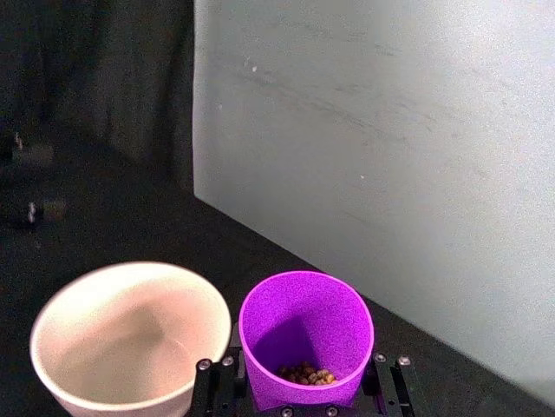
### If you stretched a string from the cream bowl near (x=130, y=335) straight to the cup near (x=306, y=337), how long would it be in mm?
209 millimeters

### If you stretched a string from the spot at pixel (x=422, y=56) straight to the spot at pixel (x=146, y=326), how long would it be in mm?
595 millimeters

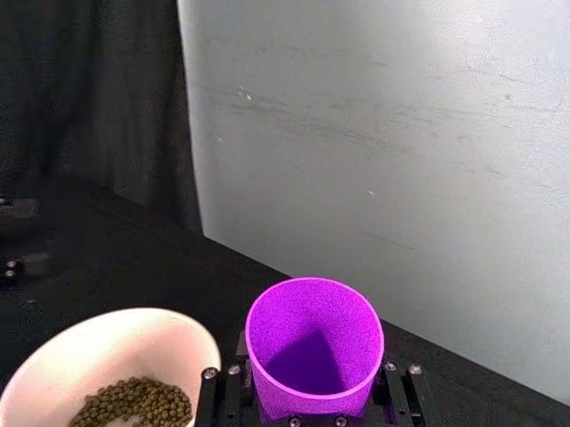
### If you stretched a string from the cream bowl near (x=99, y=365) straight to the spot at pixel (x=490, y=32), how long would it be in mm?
643 millimeters

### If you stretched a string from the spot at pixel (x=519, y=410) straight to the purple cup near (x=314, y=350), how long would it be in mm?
283 millimeters

